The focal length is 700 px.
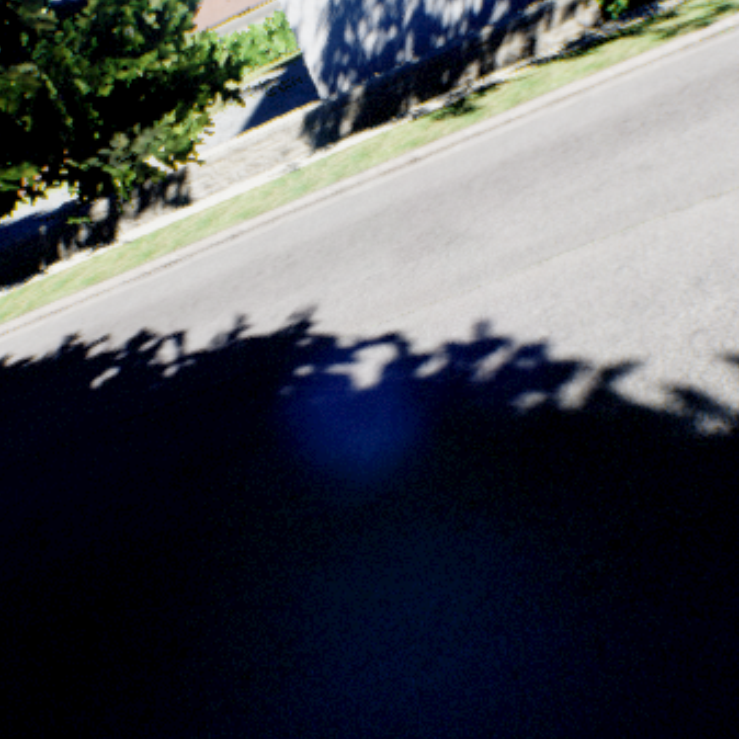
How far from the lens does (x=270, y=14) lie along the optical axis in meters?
49.9

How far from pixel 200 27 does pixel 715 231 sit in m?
54.2

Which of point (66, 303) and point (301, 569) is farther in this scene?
point (66, 303)

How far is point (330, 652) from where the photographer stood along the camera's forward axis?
332cm

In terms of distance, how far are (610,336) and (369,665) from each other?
7.85 feet

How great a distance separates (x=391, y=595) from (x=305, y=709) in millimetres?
604

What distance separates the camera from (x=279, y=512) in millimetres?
4255

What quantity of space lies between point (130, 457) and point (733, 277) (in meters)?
4.43

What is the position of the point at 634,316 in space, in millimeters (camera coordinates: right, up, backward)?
(1633, 354, -4450)

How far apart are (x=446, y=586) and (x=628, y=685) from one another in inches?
34.4

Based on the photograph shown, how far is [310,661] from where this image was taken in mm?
3322

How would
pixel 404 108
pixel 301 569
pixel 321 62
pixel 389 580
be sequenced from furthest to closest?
1. pixel 321 62
2. pixel 404 108
3. pixel 301 569
4. pixel 389 580

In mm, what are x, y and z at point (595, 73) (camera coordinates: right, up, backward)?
(2980, 3950, -9035)

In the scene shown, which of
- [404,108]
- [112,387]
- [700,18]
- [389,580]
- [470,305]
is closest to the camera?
[389,580]

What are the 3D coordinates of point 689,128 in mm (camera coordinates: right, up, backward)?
(3003, 2300, -6547)

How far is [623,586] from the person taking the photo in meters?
3.02

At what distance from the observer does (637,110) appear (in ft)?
24.7

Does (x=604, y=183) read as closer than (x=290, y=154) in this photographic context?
Yes

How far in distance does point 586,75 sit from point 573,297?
5.62 meters

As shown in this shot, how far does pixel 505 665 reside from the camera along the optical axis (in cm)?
295

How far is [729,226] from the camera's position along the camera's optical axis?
487 centimetres

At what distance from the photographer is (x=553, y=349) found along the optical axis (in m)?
4.50

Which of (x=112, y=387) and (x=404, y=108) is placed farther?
(x=404, y=108)
